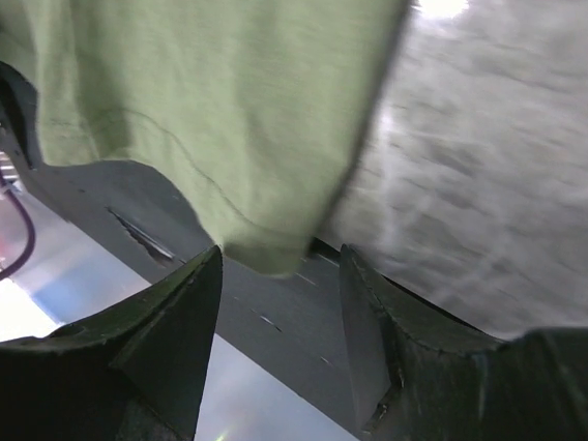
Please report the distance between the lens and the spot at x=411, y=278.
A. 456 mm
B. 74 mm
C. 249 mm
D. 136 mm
D. 136 mm
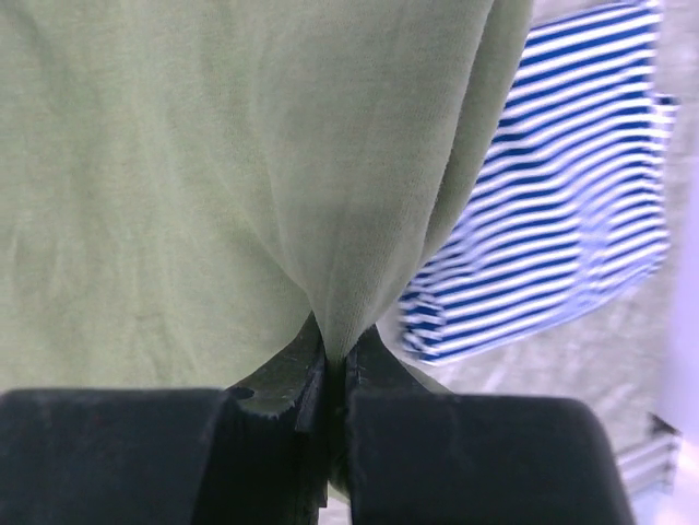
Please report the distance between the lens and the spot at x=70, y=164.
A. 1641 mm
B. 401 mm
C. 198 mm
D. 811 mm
C. 198 mm
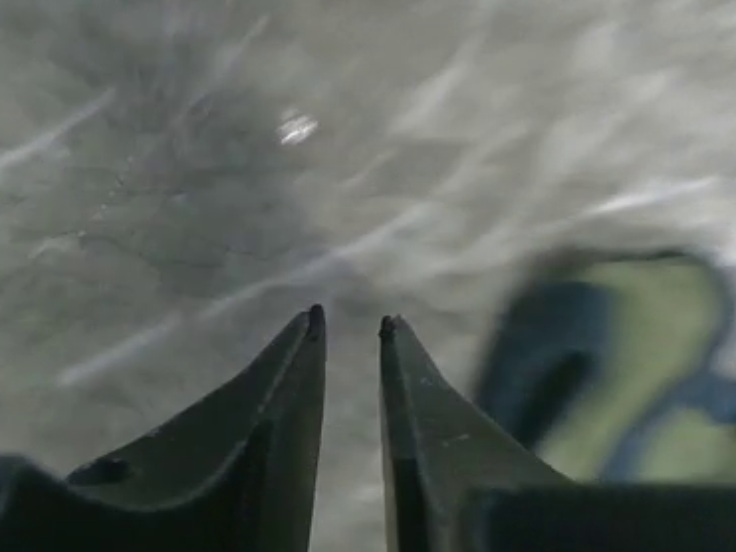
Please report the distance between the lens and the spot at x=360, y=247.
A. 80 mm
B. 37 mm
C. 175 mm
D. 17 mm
C. 175 mm
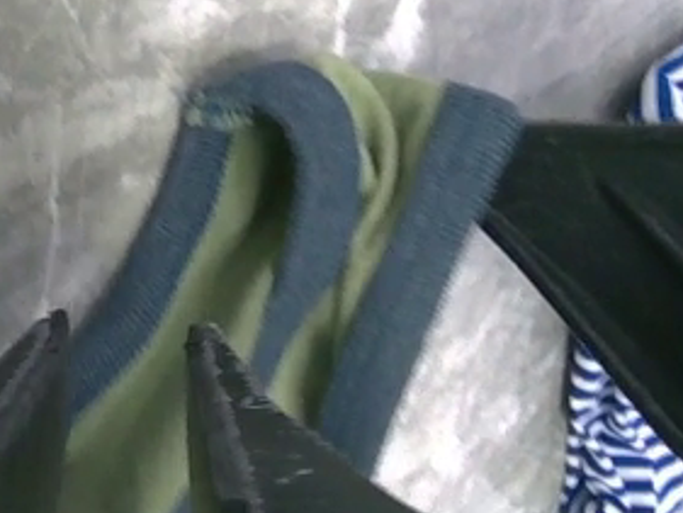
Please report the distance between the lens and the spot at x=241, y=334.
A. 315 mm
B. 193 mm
B. 193 mm
